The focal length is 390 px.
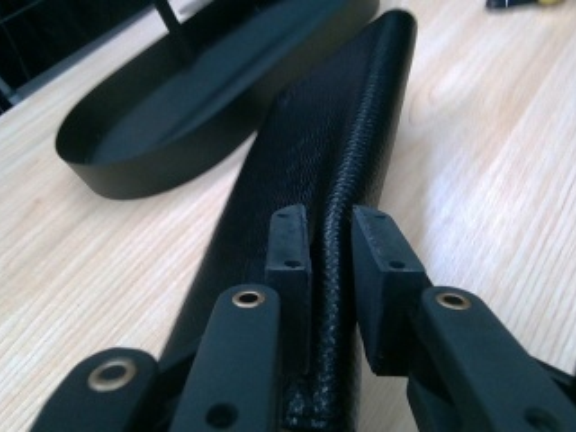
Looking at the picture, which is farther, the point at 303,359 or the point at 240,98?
the point at 240,98

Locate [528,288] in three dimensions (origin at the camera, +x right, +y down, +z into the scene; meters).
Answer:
(0.084, 0.026, 0.136)

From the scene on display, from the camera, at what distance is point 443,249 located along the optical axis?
15.7cm

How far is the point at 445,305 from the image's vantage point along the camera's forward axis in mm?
70

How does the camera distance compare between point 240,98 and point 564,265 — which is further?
point 240,98

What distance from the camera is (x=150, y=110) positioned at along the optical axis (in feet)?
1.065

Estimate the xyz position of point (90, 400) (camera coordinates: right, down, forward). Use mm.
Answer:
(-26, 25, 52)

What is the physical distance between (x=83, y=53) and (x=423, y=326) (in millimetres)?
1807

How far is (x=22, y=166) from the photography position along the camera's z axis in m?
0.336

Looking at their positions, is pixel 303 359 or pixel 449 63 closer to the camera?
pixel 303 359

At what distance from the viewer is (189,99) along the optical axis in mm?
315

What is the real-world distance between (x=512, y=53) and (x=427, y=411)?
0.229 meters

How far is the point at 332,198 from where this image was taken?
0.384 ft

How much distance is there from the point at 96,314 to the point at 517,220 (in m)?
0.196

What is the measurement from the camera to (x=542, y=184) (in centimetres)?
16.1

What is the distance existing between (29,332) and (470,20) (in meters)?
0.326

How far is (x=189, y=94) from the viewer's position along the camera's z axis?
0.322 meters

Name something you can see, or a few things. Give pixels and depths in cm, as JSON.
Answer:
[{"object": "case", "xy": [341, 117], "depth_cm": 16.2}]
